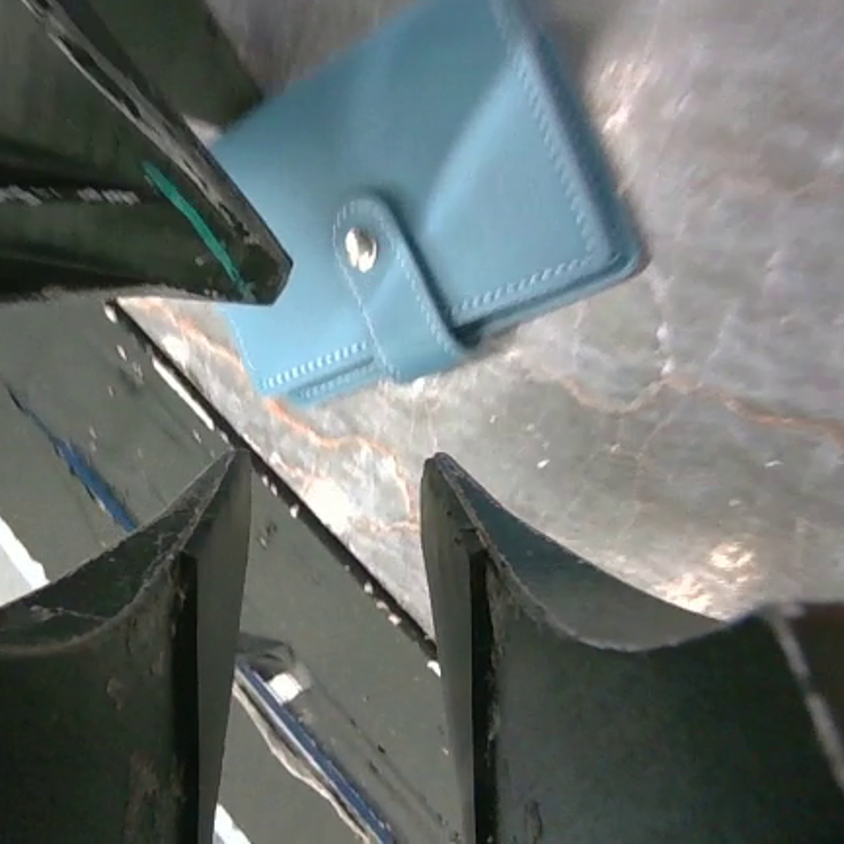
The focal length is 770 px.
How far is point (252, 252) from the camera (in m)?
0.157
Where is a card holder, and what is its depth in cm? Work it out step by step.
Location: (427, 176)
Opposite edges: (329, 64), (475, 348)
Apparent size = sqrt((475 - 329)**2 + (348 - 64)**2) = 319 px
True size ~ 7.8 cm
Distance from the camera = focal length * true size / apparent size = 770 * 7.8 / 319 = 18.8 cm
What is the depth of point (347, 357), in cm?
19.7
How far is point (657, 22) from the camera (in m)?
0.161
